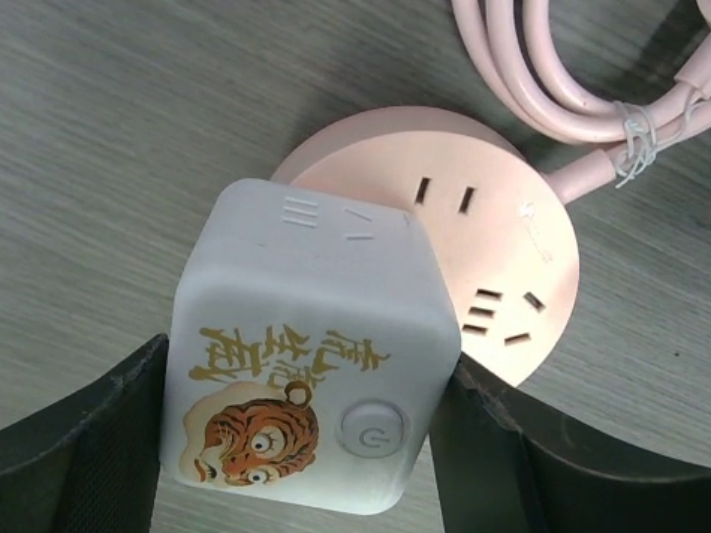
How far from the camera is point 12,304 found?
0.720 ft

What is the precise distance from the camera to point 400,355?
0.381ft

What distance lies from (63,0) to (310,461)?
152 mm

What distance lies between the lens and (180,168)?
7.77 inches

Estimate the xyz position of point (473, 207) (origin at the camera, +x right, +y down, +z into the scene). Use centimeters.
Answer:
(3.3, -1.7, 17.0)

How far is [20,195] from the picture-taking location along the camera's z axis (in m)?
0.199

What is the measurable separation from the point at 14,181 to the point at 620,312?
0.228 metres

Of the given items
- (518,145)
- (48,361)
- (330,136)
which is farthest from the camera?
(48,361)

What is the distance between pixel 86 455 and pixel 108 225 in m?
0.139

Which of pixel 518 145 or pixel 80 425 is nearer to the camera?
pixel 80 425

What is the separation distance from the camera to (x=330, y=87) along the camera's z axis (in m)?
0.187

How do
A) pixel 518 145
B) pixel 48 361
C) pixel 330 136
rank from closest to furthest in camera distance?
pixel 330 136
pixel 518 145
pixel 48 361

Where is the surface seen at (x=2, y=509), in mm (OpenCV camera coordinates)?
(-38, 26, 60)

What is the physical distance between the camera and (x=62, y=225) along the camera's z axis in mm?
205

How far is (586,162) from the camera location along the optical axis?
0.181 metres

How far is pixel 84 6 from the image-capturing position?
0.172m

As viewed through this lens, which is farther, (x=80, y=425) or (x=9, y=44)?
(x=9, y=44)

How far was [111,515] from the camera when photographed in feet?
0.311

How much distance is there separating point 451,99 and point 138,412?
13.5cm

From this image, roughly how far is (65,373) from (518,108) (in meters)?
0.201

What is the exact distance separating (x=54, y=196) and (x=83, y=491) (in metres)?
0.147

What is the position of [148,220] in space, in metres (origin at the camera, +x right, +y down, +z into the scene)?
(-0.074, -0.016, 0.206)

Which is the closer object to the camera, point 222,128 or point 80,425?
point 80,425
